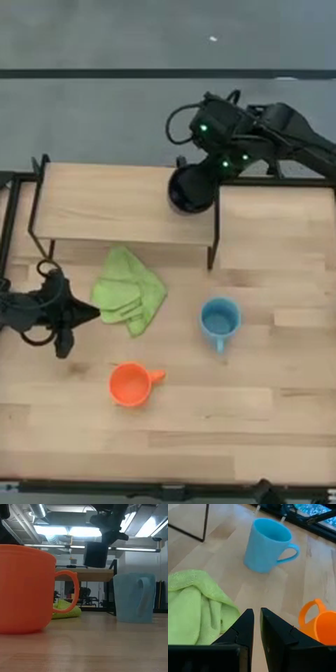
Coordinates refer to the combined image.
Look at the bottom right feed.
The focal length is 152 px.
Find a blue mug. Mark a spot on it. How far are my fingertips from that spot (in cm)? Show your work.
Where the fingertips would meet: at (253, 616), depth: about 11.0 cm
Blue mug: at (268, 543), depth: about 29.5 cm
Forward = object depth - fingertip depth = 29.5 - 11.0 = 18.5 cm
Right of the fingertips: about 4.7 cm
Down from the fingertips: about -10.8 cm
Distance = sqrt(forward^2 + right^2 + down^2) = sqrt(18.5^2 + 4.7^2 + (-10.8)^2) = 21.9 cm
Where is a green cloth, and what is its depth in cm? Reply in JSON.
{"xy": [168, 606], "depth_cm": 22.8}
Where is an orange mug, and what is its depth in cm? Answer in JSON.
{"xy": [331, 630], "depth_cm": 23.2}
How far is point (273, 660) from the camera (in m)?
0.064
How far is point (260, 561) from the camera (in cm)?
33.6
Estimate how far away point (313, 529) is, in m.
0.591
